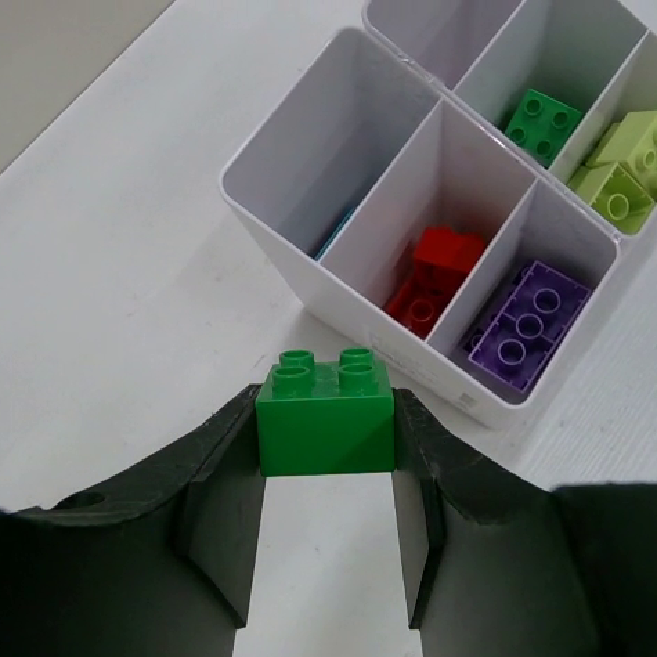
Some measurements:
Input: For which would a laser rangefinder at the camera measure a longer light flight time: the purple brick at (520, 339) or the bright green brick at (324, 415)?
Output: The purple brick
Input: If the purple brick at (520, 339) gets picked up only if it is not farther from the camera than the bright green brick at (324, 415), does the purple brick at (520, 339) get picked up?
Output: No
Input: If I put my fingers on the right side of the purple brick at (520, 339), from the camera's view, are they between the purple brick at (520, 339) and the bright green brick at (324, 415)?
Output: No
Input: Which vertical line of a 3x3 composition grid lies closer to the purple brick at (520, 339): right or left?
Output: Right
